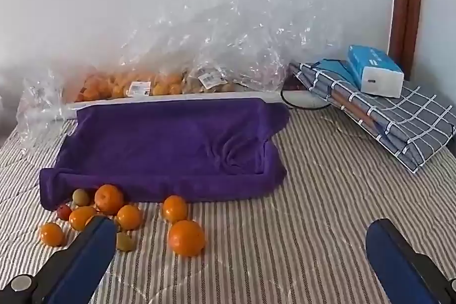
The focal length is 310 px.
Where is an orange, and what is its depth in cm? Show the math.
Pixel: (185, 235)
Endpoints: (167, 238), (205, 238)
Apparent span = 205 - 167 = 38 px
Physical span ~ 4.3 cm
Depth = focal length * physical span / apparent span = 310 * 4.3 / 38 = 35.1 cm
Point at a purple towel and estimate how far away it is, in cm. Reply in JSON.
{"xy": [197, 150], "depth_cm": 48.7}
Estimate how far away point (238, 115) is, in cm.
55.0
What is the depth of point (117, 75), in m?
0.67
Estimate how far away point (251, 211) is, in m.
0.39
